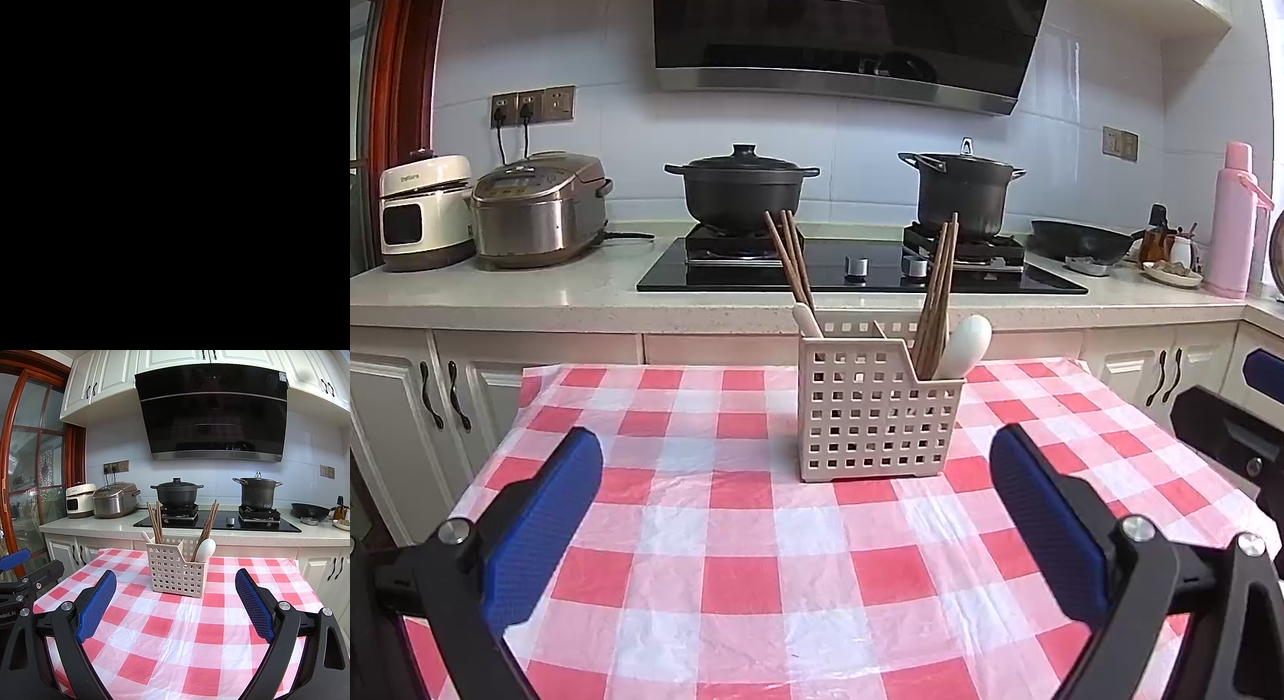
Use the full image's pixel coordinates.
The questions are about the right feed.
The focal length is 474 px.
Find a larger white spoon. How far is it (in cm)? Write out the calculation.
Position in the image: (967, 341)
Edges: (953, 379), (978, 314)
Apparent span = √((978 − 953)² + (379 − 314)²) = 70 px
Real span ≈ 6.0 cm
Distance from the camera = focal length × real span / apparent span = 474 × 6.0 / 70 = 40.6 cm
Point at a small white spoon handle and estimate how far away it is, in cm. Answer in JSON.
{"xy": [805, 318], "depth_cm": 41.8}
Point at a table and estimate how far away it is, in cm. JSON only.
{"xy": [722, 561], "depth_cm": 31.8}
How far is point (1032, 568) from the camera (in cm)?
29.8
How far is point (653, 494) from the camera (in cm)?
39.0
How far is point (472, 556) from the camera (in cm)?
6.1
